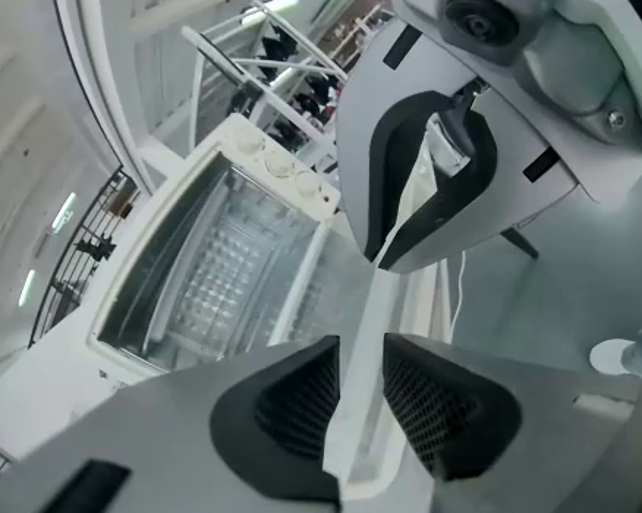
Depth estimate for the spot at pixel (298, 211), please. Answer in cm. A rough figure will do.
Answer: 39 centimetres
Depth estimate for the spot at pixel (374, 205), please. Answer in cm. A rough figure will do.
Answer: 11 centimetres
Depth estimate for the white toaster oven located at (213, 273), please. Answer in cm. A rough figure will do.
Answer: 50 centimetres
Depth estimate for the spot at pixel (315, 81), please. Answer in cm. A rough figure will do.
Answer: 137 centimetres
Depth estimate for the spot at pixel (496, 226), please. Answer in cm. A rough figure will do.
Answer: 8 centimetres
